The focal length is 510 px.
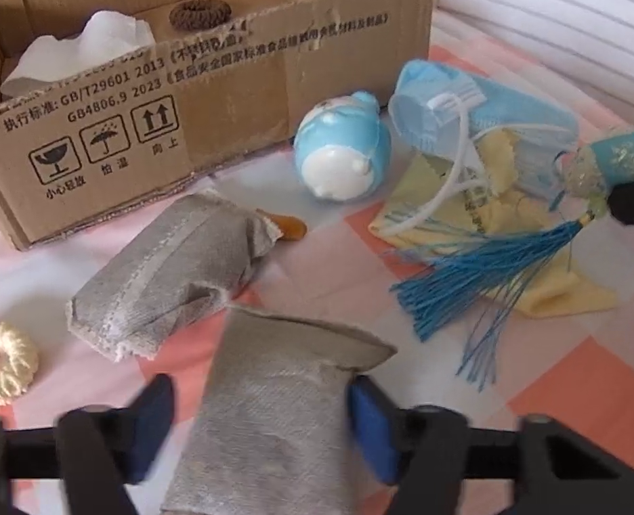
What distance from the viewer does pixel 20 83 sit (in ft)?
0.885

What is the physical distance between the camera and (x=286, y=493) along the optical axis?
125 mm

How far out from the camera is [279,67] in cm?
22.9

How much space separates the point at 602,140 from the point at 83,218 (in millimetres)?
240

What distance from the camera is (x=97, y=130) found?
19.9cm

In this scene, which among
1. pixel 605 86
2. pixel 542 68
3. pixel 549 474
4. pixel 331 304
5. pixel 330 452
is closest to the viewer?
pixel 549 474

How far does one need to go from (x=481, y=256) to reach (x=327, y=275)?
6.5 cm

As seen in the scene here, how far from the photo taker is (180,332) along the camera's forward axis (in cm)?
19.3

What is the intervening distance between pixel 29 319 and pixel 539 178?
0.251 meters

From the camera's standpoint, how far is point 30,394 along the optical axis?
171 mm

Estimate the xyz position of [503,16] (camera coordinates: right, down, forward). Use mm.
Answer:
(187, -232, 428)

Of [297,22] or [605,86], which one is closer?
[297,22]

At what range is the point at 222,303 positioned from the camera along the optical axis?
194 mm

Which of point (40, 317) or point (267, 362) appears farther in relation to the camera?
point (40, 317)

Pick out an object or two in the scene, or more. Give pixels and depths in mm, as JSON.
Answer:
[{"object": "grey sachet", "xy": [275, 441], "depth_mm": 133}, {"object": "cardboard box", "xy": [214, 109], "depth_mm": 226}, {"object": "checked tablecloth", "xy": [593, 407], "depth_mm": 169}]

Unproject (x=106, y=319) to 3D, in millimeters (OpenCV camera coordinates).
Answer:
(-80, 24, 181)

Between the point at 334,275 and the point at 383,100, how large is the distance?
12.3cm

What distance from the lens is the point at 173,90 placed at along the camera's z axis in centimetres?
20.7
